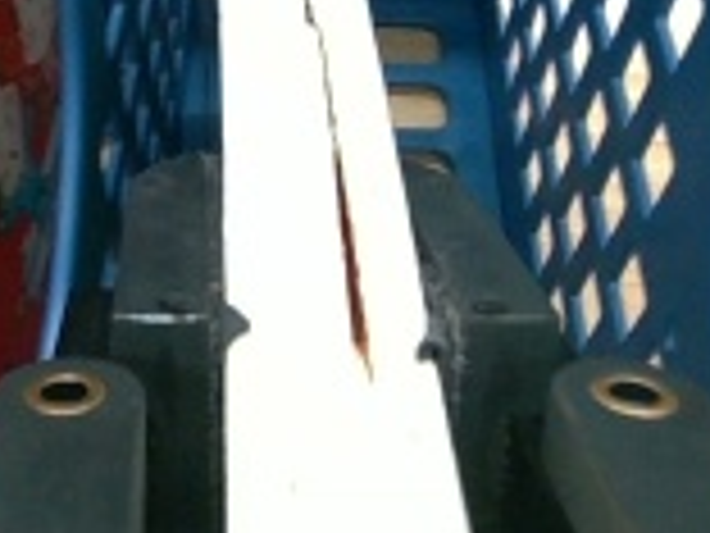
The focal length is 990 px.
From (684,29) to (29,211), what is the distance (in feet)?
0.408

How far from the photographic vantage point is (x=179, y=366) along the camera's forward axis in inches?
3.10

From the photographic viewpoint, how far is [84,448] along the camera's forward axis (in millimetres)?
65

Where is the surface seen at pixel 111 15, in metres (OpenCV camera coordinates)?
(-0.036, -0.037, 0.140)

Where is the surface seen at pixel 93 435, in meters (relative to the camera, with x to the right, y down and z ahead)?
(-0.018, 0.011, 0.067)

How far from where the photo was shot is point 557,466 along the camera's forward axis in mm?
74

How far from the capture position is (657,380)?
0.077 m

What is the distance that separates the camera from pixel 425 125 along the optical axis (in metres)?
0.263

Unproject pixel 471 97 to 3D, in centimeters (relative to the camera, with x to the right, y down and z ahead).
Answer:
(3.0, -4.5, 26.6)

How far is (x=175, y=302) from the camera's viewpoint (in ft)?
0.260

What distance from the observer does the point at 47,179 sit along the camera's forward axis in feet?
0.672

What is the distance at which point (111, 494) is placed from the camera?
0.062 meters

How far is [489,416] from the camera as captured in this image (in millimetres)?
81
